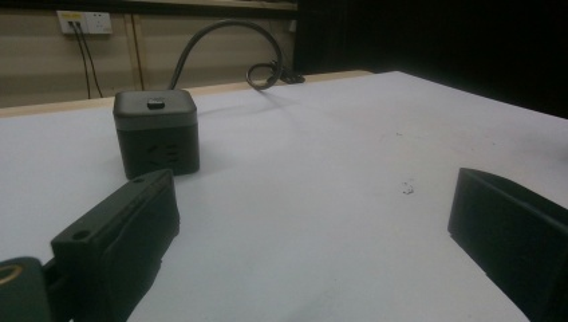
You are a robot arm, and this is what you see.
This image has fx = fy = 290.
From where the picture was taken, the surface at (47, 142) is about 11 in away.
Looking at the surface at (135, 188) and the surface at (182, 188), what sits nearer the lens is the surface at (135, 188).
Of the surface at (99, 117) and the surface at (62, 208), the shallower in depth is the surface at (62, 208).
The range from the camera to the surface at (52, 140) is 11 in.
